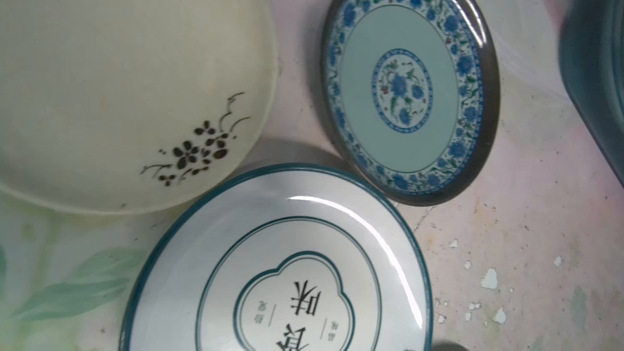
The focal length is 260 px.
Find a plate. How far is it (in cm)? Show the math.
Pixel: (281, 299)
Endpoints: (132, 293), (430, 295)
Size in the image = sqrt((430 - 132)**2 + (295 - 293)**2) = 298 px
Real size ~ 18.6 cm
Depth = focal length * real size / size in the image = 260 * 18.6 / 298 = 16.2 cm
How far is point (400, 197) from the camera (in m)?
0.176
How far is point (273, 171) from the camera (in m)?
0.145
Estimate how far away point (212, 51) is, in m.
0.141
